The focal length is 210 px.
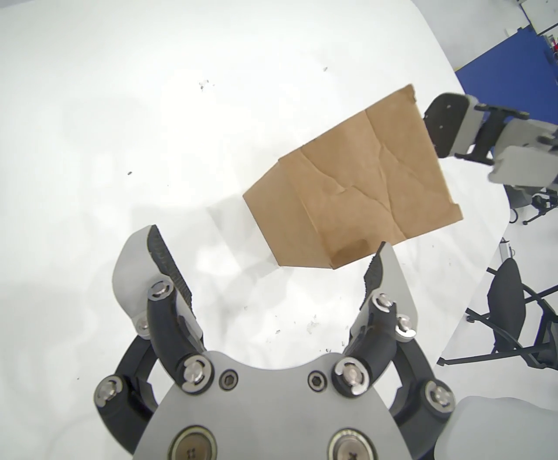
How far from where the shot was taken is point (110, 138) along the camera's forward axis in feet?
0.531

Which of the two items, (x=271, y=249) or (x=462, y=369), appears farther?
(x=462, y=369)

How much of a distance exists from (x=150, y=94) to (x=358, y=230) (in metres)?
0.209

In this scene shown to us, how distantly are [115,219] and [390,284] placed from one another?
0.190 m

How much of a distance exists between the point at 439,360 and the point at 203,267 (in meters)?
1.857

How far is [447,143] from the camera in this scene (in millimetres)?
189

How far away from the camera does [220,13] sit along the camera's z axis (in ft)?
0.712

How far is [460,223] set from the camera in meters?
0.369

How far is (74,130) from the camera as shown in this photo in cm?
15.2

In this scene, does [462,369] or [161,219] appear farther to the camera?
[462,369]

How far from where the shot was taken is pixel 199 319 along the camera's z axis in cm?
17.5

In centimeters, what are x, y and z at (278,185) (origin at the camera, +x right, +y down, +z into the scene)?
(0.5, -3.5, 14.8)

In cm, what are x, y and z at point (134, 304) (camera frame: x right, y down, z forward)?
(-5.0, 2.5, 7.5)

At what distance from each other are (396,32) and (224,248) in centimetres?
52.2

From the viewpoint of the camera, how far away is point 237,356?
7.25 inches

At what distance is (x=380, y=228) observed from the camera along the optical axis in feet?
0.421

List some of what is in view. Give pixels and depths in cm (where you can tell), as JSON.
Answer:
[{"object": "carton", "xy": [353, 195], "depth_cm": 12.7}, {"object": "blue panel", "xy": [500, 57]}, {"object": "black chair", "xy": [515, 304]}]

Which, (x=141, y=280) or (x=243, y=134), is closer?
(x=141, y=280)
